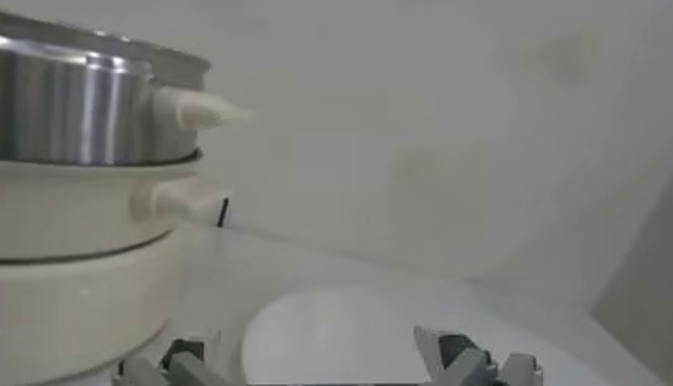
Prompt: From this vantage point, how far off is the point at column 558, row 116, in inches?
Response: about 26.8in

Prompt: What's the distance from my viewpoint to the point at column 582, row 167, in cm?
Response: about 68.8cm

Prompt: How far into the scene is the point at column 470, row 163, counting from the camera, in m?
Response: about 0.694m

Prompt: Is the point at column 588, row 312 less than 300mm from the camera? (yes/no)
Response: no

